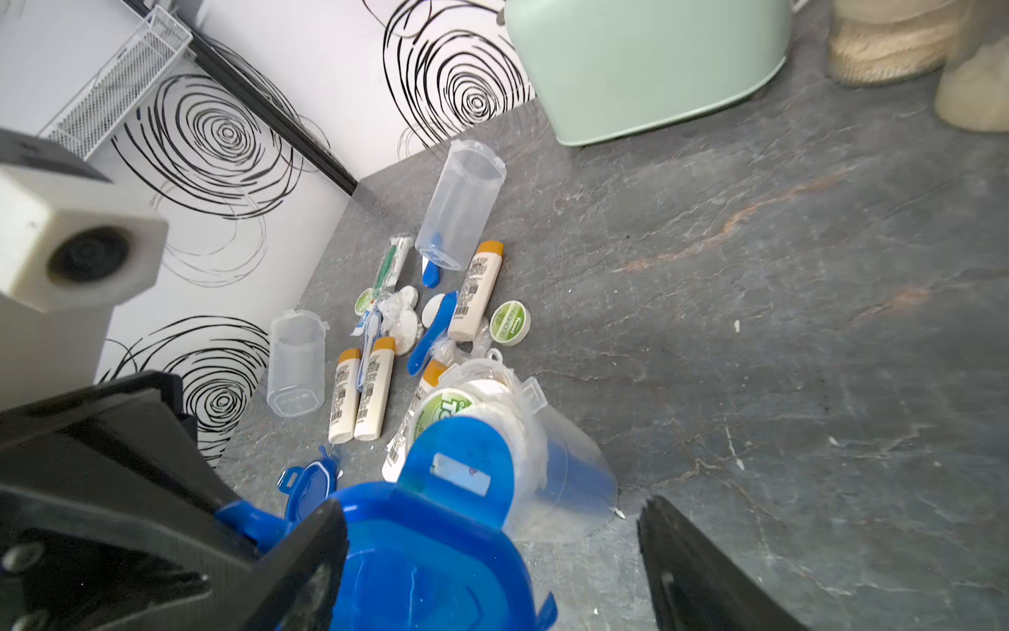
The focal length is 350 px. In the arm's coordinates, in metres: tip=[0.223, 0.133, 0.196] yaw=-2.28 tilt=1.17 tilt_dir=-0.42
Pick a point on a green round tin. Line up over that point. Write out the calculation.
Green round tin: pixel (511, 323)
Spot straight below the gripper: (661, 555)
Gap right in the picture ~ -0.098 m
Gap up in the picture ~ 0.191 m
Picture right, in the arm's axes = (cos(yaw), sin(yaw)) = (cos(-2.28), sin(-2.28)) = (-0.651, -0.759)
Picture up, in the arm's axes = (-sin(yaw), cos(yaw)) = (0.759, -0.651)
Move = gap right * picture right + gap up * picture up = -0.098 * (-0.651, -0.759) + 0.191 * (0.759, -0.651) = (0.209, -0.050) m
Goal = tip + move = (0.223, 0.133) + (0.209, -0.050) = (0.432, 0.083) m
Distance to move = sqrt(0.209**2 + (-0.050)**2) = 0.215 m
Lined up already (within 0.02 m)? 0.215 >= 0.02, so no
